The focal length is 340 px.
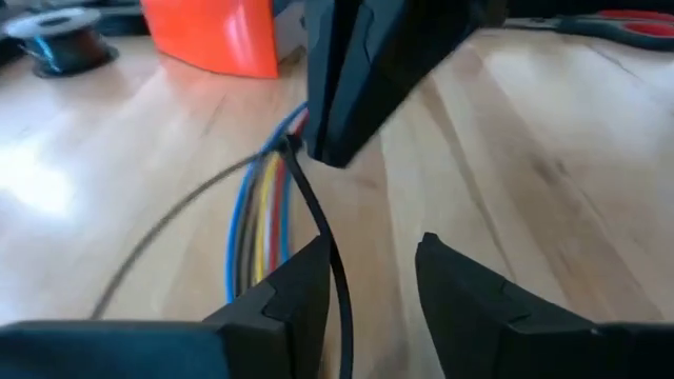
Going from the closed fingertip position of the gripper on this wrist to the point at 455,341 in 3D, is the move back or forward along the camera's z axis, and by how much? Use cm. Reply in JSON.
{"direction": "back", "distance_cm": 3.3}

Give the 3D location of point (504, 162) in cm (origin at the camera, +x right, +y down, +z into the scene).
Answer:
(8.6, -1.6, 17.7)

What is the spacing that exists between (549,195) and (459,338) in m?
0.114

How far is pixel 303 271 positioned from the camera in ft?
0.257

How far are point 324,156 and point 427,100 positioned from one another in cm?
13.3

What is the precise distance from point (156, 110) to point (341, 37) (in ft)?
0.550

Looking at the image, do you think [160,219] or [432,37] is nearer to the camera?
[432,37]

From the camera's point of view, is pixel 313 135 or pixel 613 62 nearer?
pixel 313 135

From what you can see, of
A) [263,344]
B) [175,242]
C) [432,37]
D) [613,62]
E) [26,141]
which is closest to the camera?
[263,344]

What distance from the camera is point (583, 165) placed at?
173 mm

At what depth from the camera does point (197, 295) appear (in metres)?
0.127

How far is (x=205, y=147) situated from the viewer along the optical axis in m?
0.196

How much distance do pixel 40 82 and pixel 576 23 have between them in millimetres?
456

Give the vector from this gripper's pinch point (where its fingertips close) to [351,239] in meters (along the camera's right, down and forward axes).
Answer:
(-0.005, 0.001, 0.034)

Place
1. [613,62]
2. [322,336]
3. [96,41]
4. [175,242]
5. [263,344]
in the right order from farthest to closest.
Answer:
[96,41] > [613,62] > [175,242] > [322,336] > [263,344]

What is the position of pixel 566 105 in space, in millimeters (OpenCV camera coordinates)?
(145, -55, 216)

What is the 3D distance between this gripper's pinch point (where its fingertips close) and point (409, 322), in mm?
30

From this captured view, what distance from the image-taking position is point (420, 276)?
0.321ft

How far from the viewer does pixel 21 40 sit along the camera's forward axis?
0.267 meters

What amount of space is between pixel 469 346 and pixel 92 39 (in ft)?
1.170

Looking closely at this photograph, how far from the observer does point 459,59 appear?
0.900ft

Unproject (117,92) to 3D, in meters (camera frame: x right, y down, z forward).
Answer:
(-0.166, -0.075, 0.253)

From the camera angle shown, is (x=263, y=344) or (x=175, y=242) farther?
(x=175, y=242)

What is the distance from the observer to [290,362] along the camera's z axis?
0.058m

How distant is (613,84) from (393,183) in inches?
7.51

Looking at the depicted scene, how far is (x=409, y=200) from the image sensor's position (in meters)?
0.159

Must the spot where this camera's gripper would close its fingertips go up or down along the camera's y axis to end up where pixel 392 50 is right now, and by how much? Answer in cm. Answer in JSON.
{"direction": "up", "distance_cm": 6.4}
